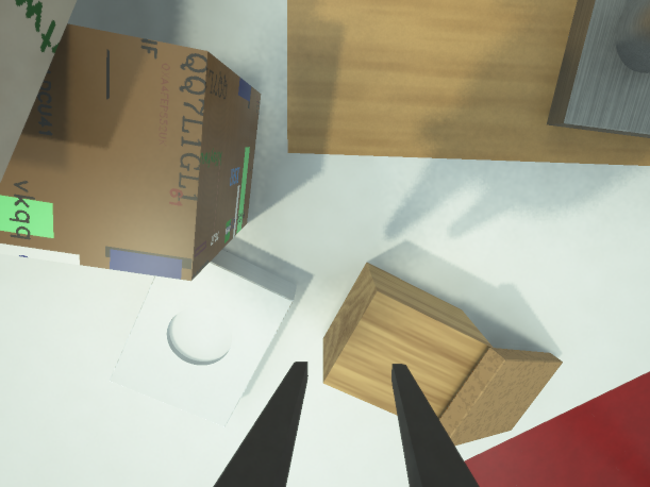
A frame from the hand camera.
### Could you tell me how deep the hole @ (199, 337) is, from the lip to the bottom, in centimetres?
0.3

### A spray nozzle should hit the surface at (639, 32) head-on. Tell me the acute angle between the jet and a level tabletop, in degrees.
0

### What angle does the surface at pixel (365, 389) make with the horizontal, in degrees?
0

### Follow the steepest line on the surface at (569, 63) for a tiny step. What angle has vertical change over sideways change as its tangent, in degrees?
90

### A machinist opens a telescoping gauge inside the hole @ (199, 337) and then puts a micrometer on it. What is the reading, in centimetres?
2.8

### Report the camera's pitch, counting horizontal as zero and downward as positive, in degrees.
76

